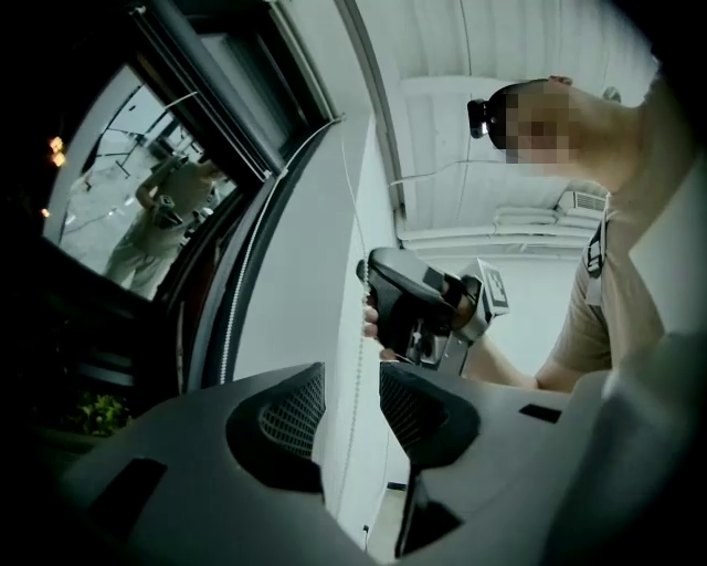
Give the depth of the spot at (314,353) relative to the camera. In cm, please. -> 24.9 cm
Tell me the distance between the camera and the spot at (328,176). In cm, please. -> 45.3 cm
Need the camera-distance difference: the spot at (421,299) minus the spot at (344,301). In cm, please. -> -11.8 cm
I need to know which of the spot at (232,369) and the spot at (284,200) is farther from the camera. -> the spot at (284,200)
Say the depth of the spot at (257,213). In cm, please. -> 40.1 cm
